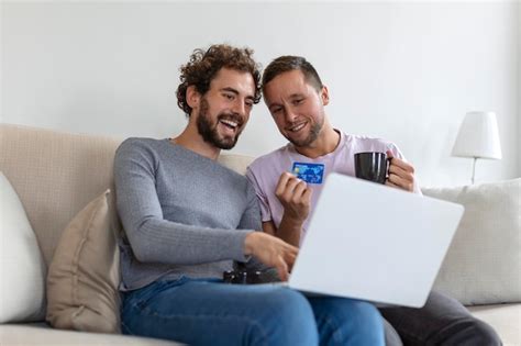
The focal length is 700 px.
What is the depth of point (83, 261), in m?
1.568
